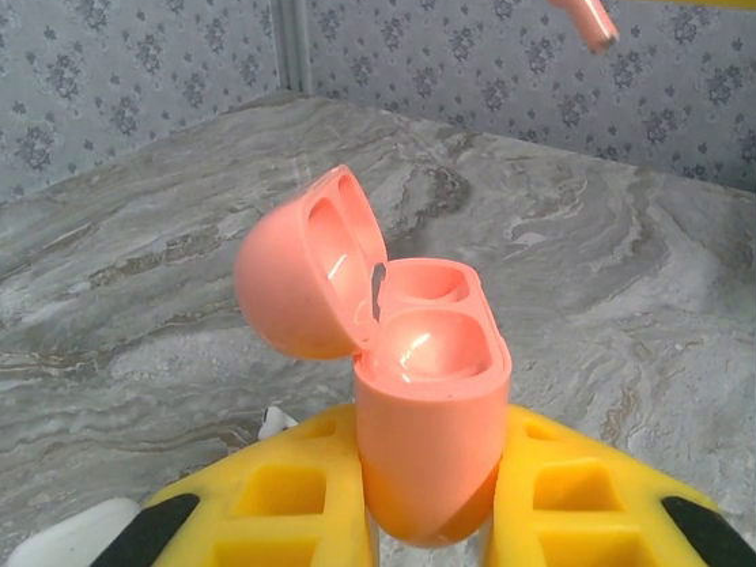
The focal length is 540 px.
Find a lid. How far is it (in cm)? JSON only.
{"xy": [309, 261], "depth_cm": 6.0}
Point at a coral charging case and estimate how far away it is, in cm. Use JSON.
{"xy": [321, 294], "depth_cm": 6.0}
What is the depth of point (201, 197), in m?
0.574
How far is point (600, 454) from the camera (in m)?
0.071
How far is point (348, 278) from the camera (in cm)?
7.7
